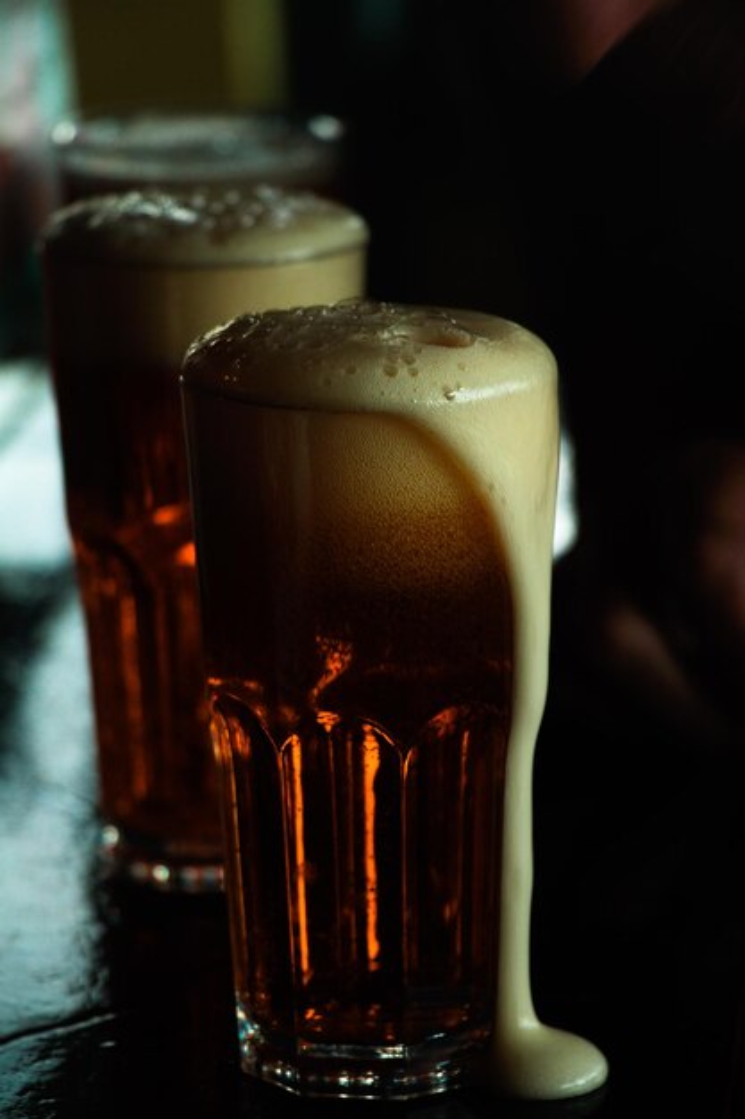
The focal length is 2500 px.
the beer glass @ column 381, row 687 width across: 2.7 inches
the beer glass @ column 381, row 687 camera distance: 20.3 inches
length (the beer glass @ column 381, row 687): 6.5 inches
